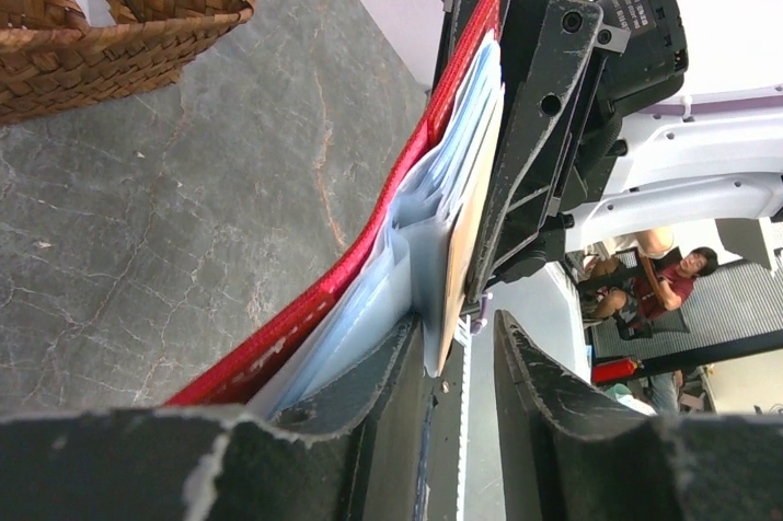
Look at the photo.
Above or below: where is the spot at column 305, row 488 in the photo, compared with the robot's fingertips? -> Below.
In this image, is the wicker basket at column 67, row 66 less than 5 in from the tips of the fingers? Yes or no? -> No.
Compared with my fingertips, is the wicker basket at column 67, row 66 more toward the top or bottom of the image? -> Top.
